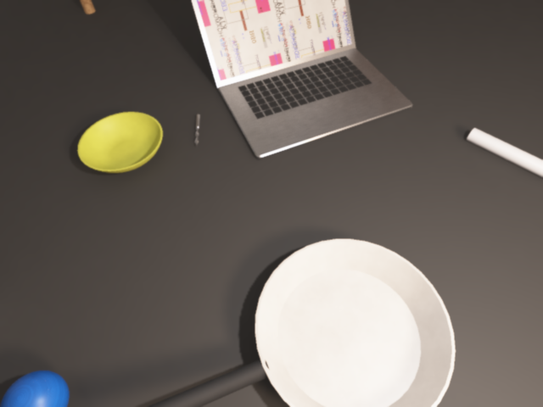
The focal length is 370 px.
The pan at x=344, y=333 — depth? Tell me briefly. The pan at x=344, y=333 has a depth from the camera of 486 mm.
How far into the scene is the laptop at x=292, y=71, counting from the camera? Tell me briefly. Seen from the camera, the laptop at x=292, y=71 lies at a depth of 811 mm.
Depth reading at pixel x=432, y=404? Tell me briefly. The z-distance from the camera to pixel x=432, y=404 is 400 mm.
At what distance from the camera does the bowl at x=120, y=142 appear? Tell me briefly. The z-distance from the camera to the bowl at x=120, y=142 is 708 mm.
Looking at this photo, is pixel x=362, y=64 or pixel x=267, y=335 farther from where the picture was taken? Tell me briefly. Seen from the camera, of pixel x=362, y=64 and pixel x=267, y=335 the further one is pixel x=362, y=64.
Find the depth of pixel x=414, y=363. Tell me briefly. In camera coordinates, pixel x=414, y=363 has a depth of 462 mm.
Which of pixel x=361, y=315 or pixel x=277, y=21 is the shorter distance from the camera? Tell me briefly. Between pixel x=361, y=315 and pixel x=277, y=21, the lens is nearest to pixel x=361, y=315.
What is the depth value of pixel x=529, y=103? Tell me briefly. Pixel x=529, y=103 is at a depth of 747 mm.
